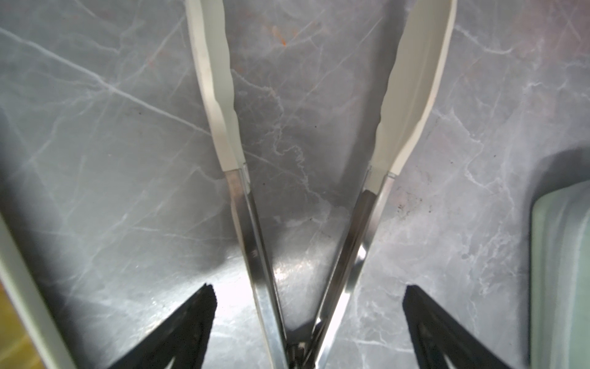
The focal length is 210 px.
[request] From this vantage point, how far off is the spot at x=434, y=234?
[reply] I'd estimate 14.3 cm.
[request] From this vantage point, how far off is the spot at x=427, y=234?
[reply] I'd estimate 14.2 cm.
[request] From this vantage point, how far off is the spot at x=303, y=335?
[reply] I'd estimate 13.0 cm.
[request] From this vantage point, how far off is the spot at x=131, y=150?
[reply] I'd estimate 9.6 cm.
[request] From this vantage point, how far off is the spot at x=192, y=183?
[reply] I'd estimate 10.4 cm.
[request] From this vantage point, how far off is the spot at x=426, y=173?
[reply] I'd estimate 13.5 cm.
